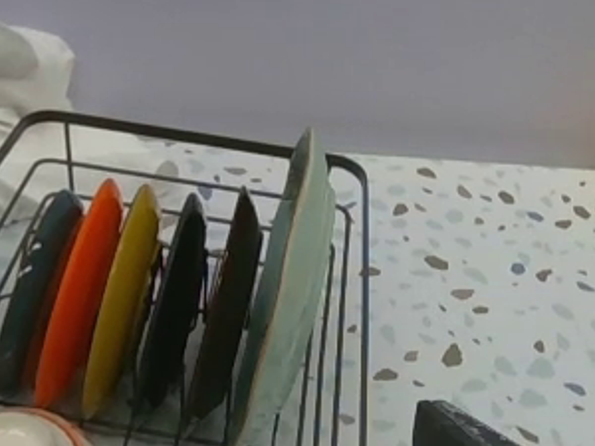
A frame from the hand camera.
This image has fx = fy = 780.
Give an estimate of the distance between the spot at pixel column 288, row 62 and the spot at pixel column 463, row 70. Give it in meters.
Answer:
~0.166 m
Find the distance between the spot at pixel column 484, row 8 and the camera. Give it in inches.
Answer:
~28.5 in
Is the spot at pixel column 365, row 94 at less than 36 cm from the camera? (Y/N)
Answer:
N
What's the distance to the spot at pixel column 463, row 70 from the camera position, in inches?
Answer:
~29.9 in
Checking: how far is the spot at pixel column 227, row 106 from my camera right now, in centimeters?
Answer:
~76.1 cm
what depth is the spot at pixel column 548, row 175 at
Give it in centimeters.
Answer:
~79.2 cm
